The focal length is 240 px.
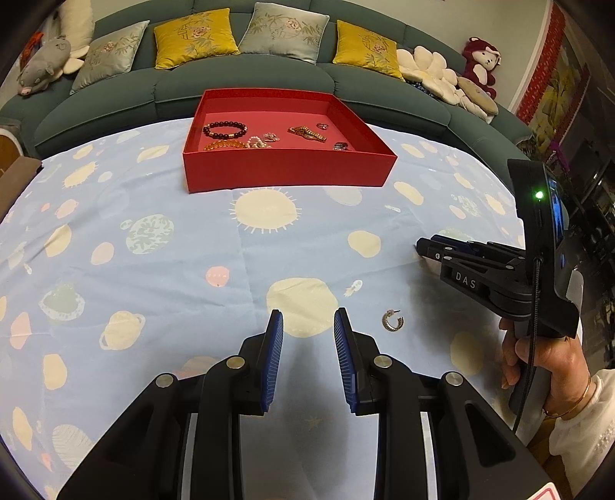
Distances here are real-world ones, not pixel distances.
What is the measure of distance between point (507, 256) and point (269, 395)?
0.222 metres

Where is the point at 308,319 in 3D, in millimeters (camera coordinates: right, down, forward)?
(0, 44, 171)

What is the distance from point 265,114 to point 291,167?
0.219 meters

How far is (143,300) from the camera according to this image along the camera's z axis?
151 mm

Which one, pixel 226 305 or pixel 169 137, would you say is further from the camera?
pixel 169 137

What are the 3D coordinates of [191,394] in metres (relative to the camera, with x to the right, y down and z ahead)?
(-0.041, 0.048, 0.066)

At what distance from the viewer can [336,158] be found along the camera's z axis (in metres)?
0.238

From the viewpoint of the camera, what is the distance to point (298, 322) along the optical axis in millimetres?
168

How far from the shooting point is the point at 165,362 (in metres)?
0.130

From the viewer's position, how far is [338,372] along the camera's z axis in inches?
5.96

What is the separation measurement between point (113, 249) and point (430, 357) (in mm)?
298

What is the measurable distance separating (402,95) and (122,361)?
1.240m

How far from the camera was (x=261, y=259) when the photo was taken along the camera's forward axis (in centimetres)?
19.4

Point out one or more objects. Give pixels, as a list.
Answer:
- dark bead bracelet (225, 129)
- sofa (115, 100)
- ring (322, 126)

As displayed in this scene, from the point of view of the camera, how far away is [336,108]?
371 mm

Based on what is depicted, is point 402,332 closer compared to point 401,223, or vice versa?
point 402,332

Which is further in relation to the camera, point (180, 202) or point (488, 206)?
point (488, 206)

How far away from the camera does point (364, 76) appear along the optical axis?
836 millimetres
